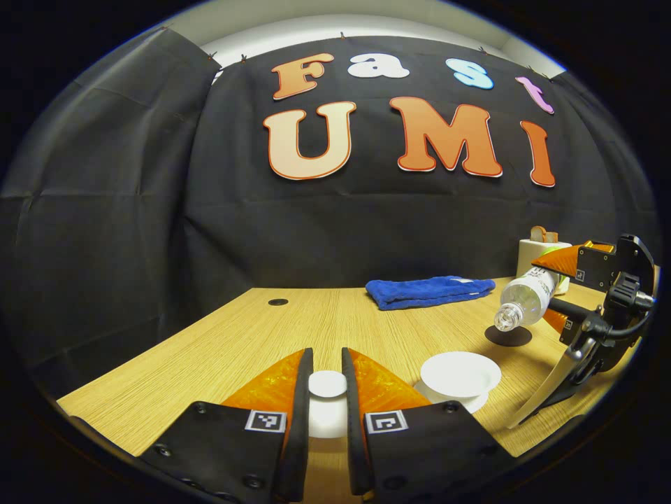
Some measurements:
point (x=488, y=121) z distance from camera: 53.3 centimetres
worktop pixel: (x=268, y=336)
